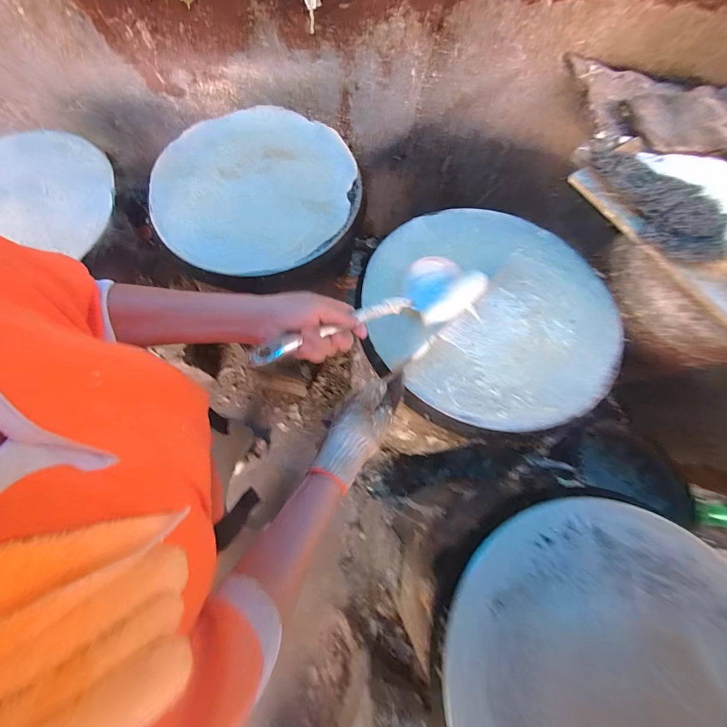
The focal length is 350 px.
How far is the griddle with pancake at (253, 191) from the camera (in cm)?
61.7
